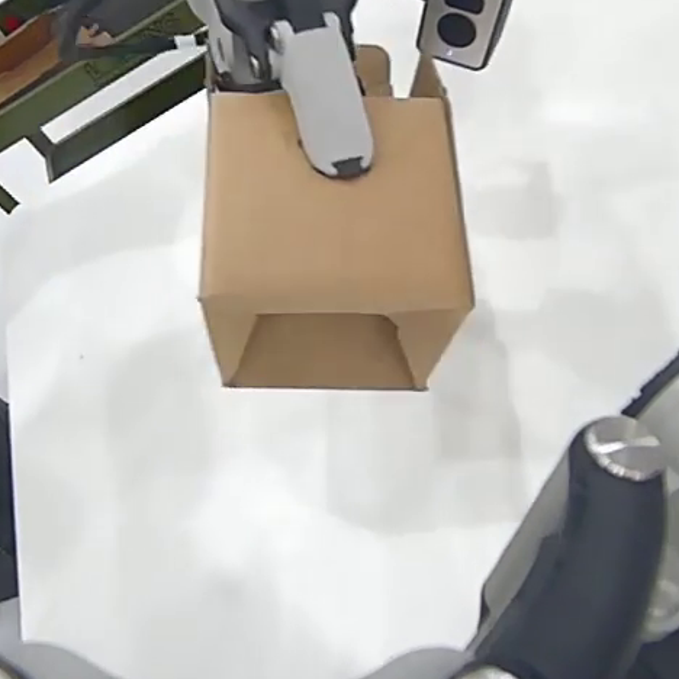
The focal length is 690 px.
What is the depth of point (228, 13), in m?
0.237
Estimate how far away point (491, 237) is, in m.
0.416
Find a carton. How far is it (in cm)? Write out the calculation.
Location: (325, 283)
Edges: (205, 218), (463, 218)
Span in pixels = 463 - 205 = 258 px
True span ≈ 8.1 cm
Depth = focal length * true span / span in pixels = 690 * 8.1 / 258 = 21.7 cm
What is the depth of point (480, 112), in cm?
46.6
